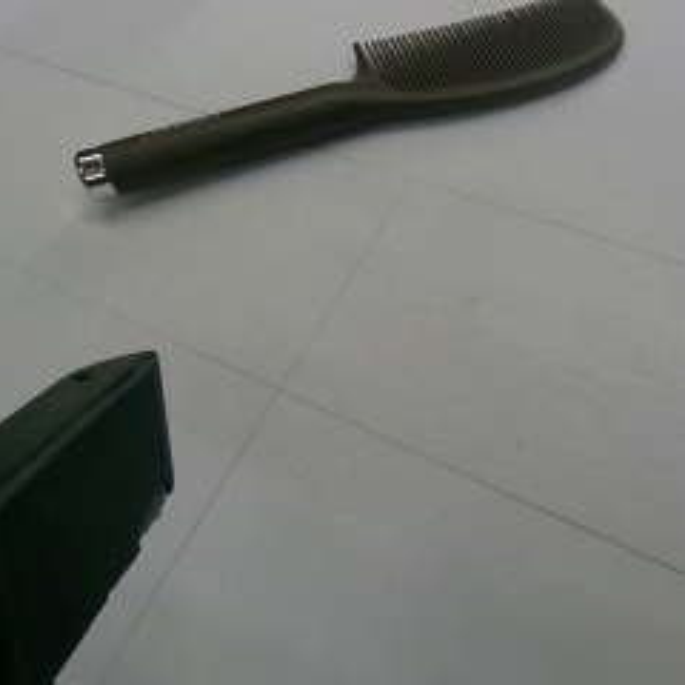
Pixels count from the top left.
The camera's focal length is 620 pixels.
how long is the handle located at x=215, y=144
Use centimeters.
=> 11.1 cm
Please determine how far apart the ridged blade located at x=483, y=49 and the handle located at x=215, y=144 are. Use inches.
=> 4.4 in
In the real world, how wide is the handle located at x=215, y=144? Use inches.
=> 0.8 in
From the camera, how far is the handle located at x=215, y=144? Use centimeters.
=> 22.4 cm
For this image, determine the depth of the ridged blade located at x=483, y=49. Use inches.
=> 9.7 in
